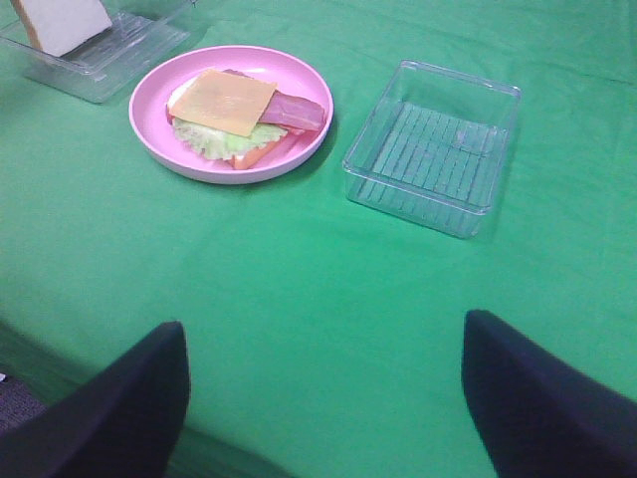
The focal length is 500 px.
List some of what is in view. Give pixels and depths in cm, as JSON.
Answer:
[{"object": "plate", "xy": [150, 128], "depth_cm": 48.9}]

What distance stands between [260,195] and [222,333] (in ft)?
0.459

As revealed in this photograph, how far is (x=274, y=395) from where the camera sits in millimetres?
347

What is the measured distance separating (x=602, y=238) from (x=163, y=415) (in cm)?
45.5

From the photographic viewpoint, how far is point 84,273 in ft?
1.315

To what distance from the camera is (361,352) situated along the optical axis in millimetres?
371

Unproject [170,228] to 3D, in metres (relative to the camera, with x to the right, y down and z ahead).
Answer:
(-0.128, 0.008, 0.434)

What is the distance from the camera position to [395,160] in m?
0.499

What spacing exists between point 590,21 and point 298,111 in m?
0.473

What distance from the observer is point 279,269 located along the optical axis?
0.413 meters

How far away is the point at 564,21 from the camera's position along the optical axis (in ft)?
2.273

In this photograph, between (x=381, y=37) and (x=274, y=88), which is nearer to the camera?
(x=274, y=88)

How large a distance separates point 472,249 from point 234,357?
222 millimetres

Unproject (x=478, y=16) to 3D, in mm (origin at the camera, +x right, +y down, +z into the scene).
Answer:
(221, -280, 689)

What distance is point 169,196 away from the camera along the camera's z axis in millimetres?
456

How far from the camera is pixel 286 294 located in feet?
1.307

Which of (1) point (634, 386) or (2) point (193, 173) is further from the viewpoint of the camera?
(2) point (193, 173)

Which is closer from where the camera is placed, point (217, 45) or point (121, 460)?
point (121, 460)
